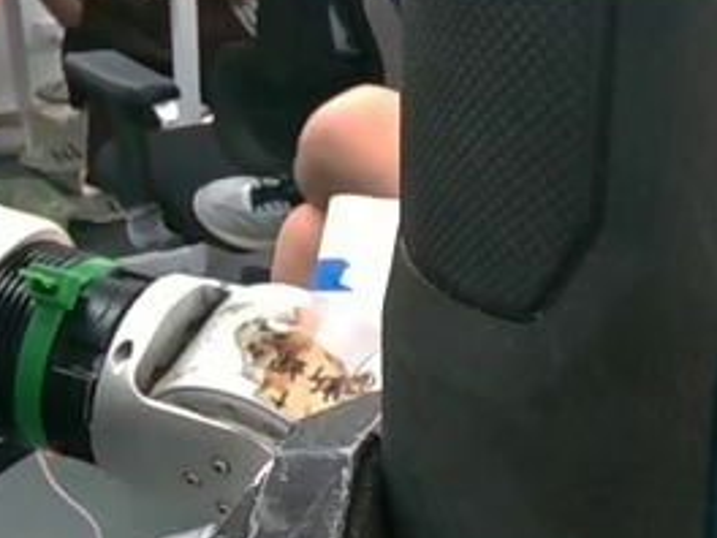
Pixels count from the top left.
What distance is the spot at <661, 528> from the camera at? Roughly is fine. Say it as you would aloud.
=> six centimetres
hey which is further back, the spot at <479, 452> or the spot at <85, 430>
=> the spot at <85, 430>
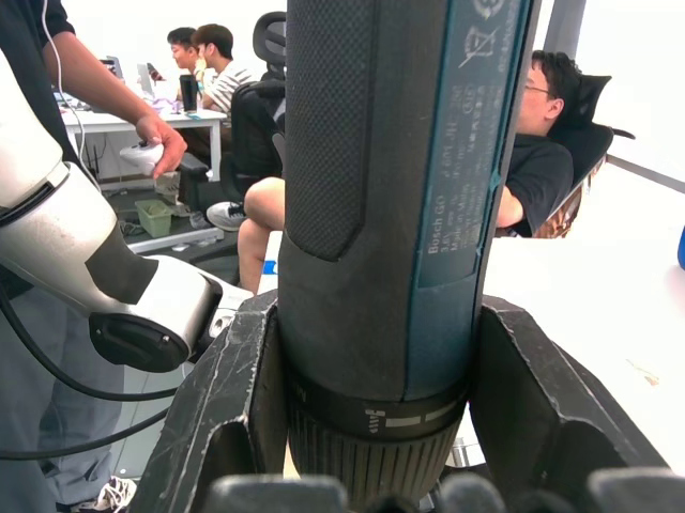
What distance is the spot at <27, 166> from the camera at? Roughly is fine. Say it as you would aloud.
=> twenty-three centimetres
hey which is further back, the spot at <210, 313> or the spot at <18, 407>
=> the spot at <18, 407>
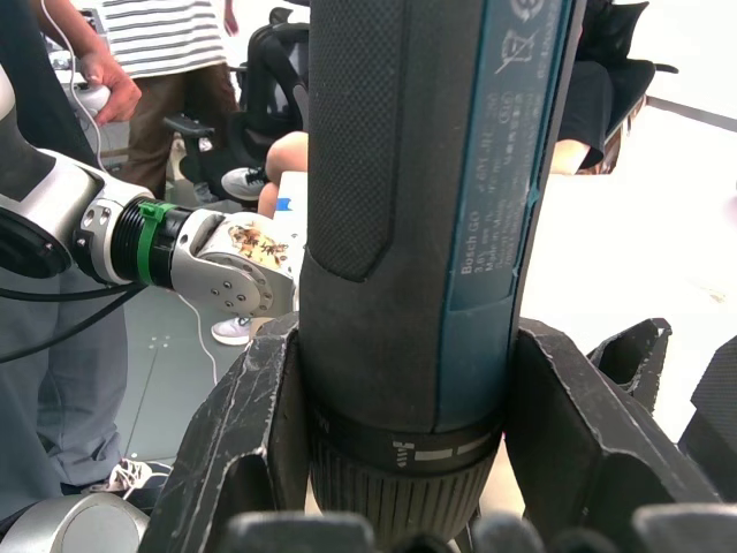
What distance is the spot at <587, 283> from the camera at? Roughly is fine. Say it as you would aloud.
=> forty-two centimetres
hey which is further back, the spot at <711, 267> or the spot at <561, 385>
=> the spot at <711, 267>
